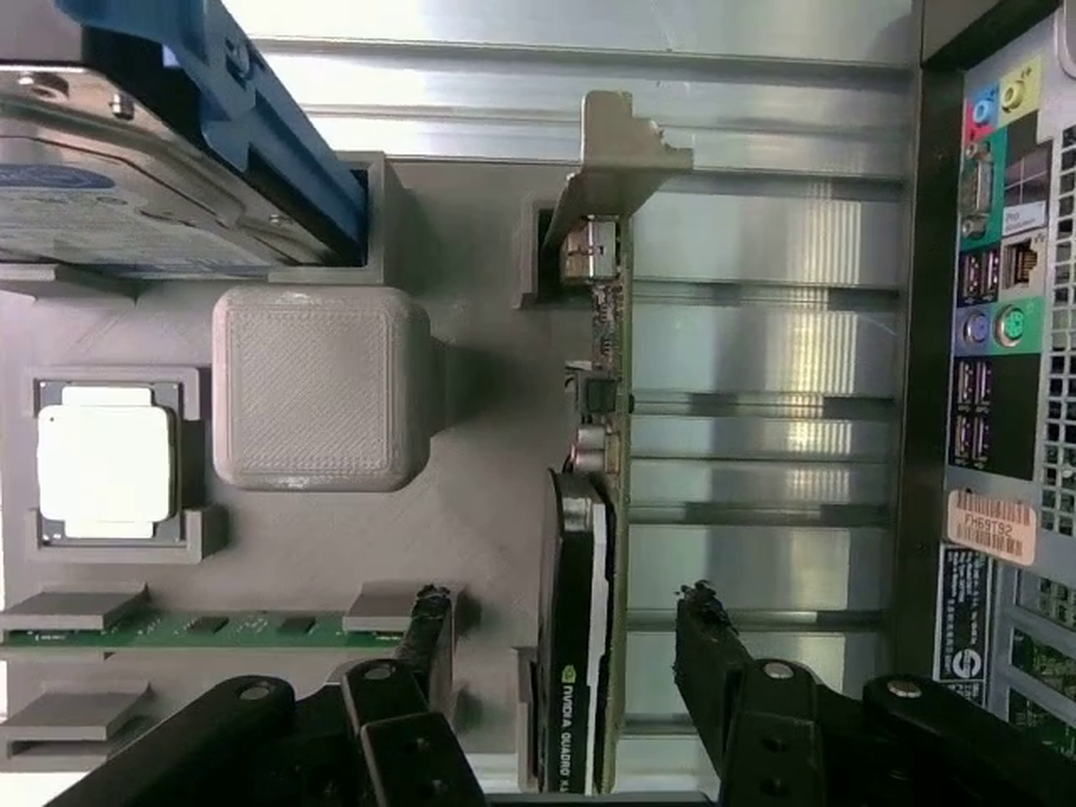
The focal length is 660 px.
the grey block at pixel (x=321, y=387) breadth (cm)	3
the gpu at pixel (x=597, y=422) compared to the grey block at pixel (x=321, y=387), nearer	grey block
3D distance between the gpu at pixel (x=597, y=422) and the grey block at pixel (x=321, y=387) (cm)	9
